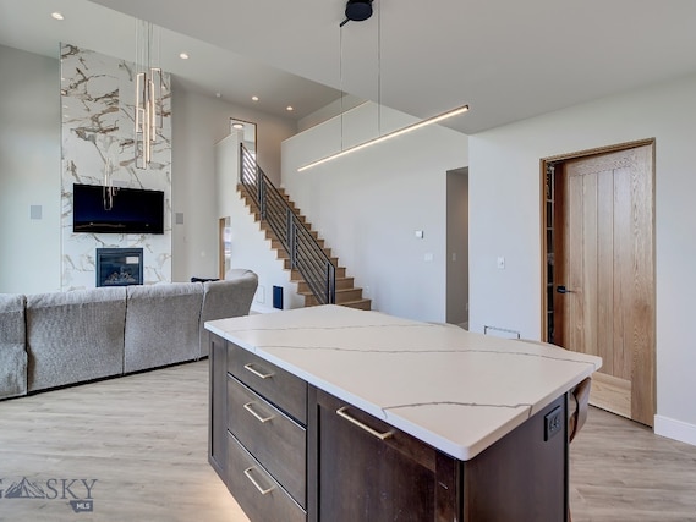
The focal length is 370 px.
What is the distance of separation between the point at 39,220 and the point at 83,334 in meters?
4.81

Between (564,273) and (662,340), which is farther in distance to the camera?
(564,273)

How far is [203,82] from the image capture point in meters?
7.86

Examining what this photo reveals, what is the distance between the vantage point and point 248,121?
30.4 feet

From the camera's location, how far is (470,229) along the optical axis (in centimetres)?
405

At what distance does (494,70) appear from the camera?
103 inches

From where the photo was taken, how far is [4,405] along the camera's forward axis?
9.75 feet

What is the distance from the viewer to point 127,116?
7299mm

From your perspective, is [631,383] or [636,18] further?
[631,383]

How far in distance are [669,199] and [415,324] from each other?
2245 mm

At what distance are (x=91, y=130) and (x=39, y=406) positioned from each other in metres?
5.85

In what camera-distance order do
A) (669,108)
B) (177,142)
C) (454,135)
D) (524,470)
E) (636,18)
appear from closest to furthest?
(524,470)
(636,18)
(669,108)
(454,135)
(177,142)

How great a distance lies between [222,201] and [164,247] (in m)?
1.66

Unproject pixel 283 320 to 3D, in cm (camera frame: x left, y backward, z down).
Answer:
(35, -198, 32)

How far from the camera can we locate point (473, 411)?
36.3 inches

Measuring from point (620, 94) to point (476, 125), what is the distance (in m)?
1.14

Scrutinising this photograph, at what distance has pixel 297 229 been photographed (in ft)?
21.5

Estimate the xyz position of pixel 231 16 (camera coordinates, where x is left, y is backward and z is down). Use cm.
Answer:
(63, -201, -133)

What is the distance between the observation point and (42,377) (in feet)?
10.5

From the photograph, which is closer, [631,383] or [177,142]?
[631,383]

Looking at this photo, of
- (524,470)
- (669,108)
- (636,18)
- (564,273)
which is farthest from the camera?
(564,273)

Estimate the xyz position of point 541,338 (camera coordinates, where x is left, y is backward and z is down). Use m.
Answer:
(-1.76, -3.42, 0.70)

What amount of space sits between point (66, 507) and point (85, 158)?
6864 mm
